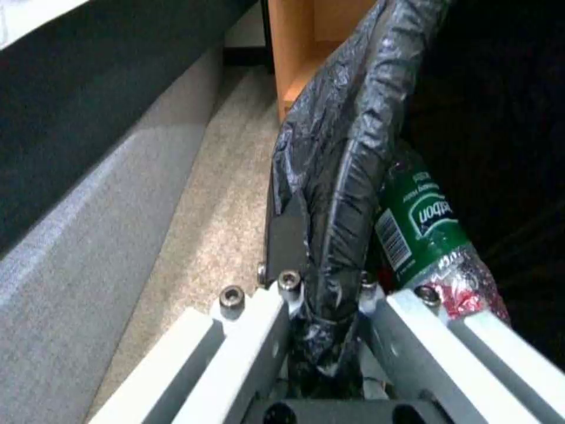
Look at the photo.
From where the picture was taken, the surface at [102, 92] is about 339 millimeters away.
Along the camera's viewing axis, the surface at [145, 255] is 462 millimeters out.
Checking the surface at [205, 106] against the surface at [186, 296], the one with less depth is the surface at [186, 296].
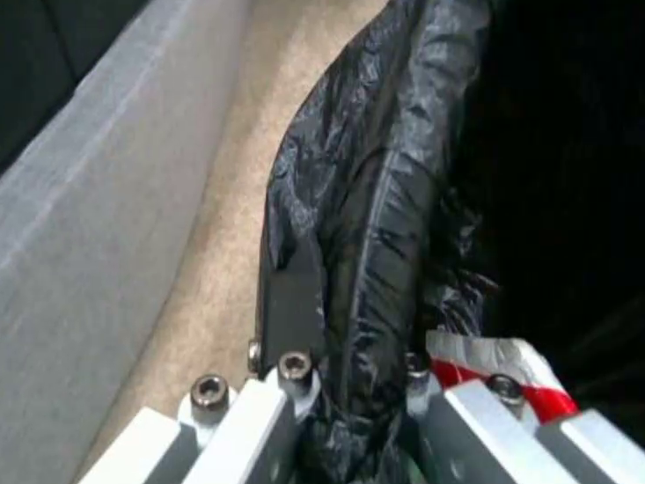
From where the picture was taken, the surface at [172, 94] is about 420 millimeters away.
Along the camera's viewing axis, the surface at [303, 222] is 133 millimeters out.
Checking the surface at [77, 28] against the surface at [197, 331], the one with less depth is the surface at [77, 28].
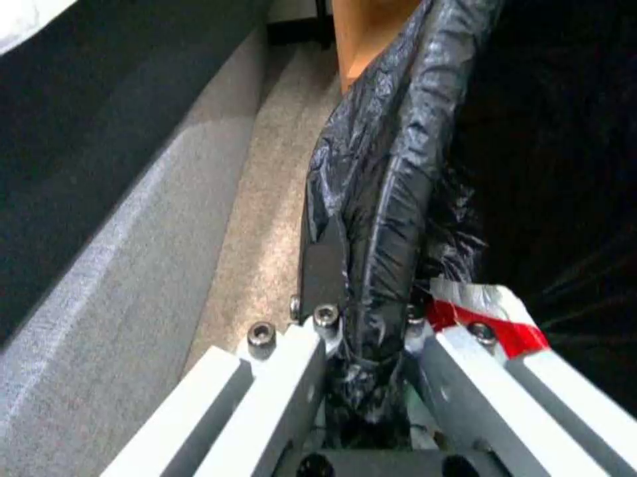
From where the picture was taken, the surface at [341, 32] is about 583 millimeters away.
Along the camera's viewing axis, the surface at [125, 278] is 302 millimeters out.
Checking the surface at [590, 61] against the surface at [20, 108], the one with less depth is the surface at [590, 61].
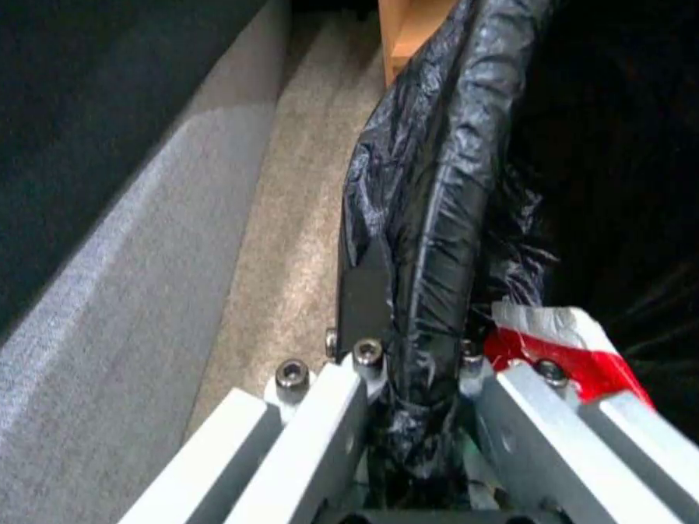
From where the picture was taken, the surface at [94, 353] is about 260 millimeters away.
Along the camera's viewing axis, the surface at [98, 99] is 258 millimeters out.
Checking the surface at [391, 58] against the surface at [7, 290], the one with less depth is the surface at [7, 290].
